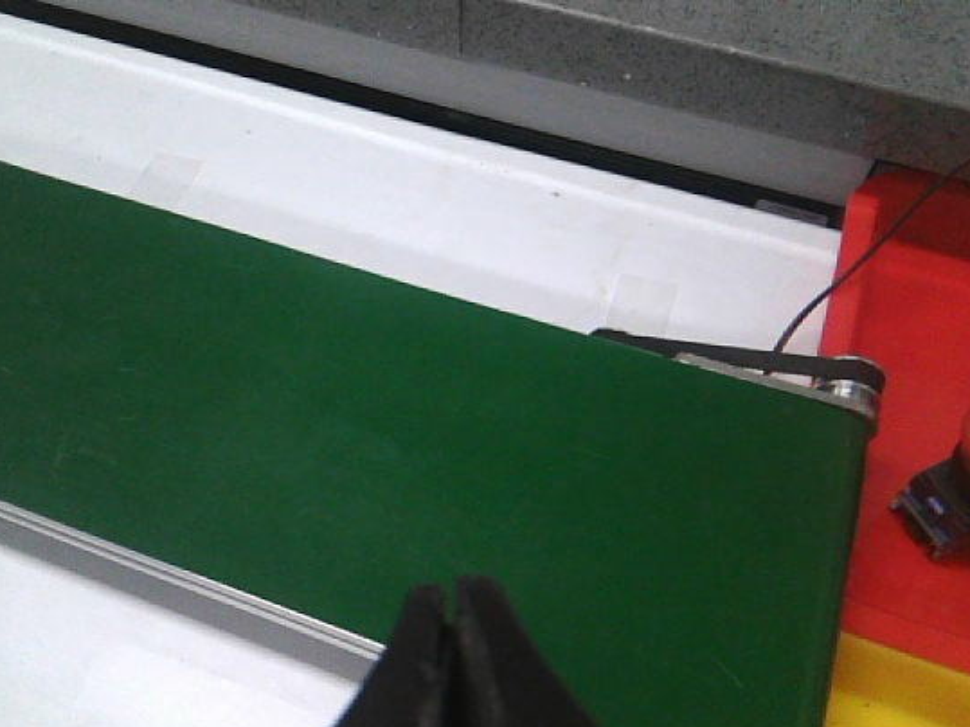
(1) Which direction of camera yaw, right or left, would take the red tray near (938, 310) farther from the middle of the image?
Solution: Left.
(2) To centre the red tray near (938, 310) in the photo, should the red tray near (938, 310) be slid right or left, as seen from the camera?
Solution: Left.
